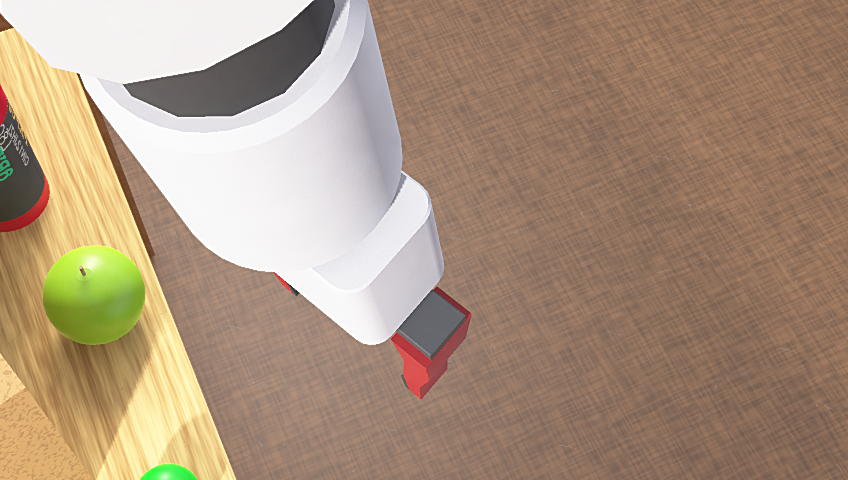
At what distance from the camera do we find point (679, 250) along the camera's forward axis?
1786 millimetres

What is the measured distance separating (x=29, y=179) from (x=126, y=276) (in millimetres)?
113

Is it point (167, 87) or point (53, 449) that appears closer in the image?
point (167, 87)

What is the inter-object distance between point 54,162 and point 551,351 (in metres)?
0.93

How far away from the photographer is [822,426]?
1.66 m

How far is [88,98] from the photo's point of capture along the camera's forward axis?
55.80 inches

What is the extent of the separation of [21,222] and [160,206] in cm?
92.3

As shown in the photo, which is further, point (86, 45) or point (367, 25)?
point (367, 25)

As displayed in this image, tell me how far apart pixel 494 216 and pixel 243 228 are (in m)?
1.53

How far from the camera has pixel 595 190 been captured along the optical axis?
6.009ft

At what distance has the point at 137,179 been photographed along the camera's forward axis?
182.7cm

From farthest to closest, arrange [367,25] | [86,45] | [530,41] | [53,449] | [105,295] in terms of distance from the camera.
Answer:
[530,41], [105,295], [53,449], [367,25], [86,45]

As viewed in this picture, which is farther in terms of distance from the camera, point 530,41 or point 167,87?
point 530,41

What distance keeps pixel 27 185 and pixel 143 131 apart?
0.66 metres

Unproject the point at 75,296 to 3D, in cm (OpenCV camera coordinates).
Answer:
(-22.7, 3.7, 80.4)

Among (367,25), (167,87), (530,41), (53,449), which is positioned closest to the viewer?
(167,87)

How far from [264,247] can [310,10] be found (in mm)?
79

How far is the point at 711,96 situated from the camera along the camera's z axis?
1.92 meters

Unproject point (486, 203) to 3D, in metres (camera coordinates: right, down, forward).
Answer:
(0.092, -0.054, 1.818)

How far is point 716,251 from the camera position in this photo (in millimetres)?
1786

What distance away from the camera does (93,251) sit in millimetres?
822

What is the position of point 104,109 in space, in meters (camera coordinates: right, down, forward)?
(-0.064, -0.026, 0.246)

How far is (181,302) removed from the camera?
173.4 cm
